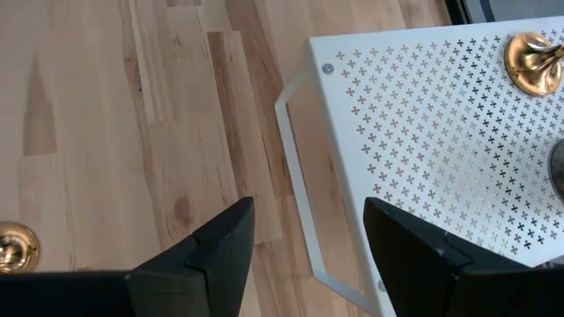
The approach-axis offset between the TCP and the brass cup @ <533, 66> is 19.0 cm.
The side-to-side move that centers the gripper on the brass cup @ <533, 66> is 22.5 cm to the right.
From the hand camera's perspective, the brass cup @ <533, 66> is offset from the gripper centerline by 4.3 cm up.
